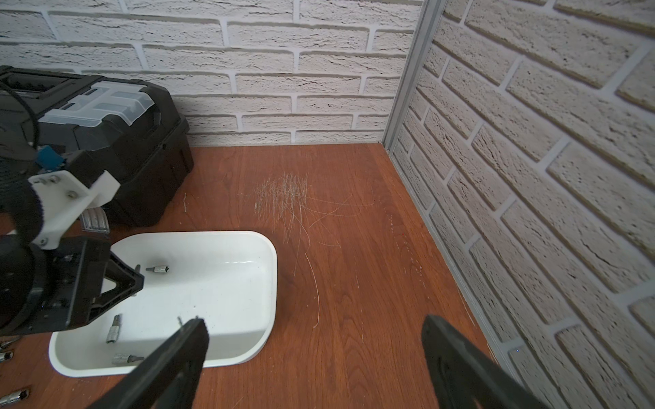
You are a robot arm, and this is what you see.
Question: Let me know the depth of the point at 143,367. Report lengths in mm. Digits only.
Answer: 69

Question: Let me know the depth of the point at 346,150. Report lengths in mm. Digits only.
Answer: 630

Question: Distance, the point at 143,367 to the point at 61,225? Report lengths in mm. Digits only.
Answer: 216

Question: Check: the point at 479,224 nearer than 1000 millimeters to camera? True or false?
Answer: True.

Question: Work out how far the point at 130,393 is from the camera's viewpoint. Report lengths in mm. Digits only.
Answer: 61

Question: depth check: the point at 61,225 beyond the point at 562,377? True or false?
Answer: False.

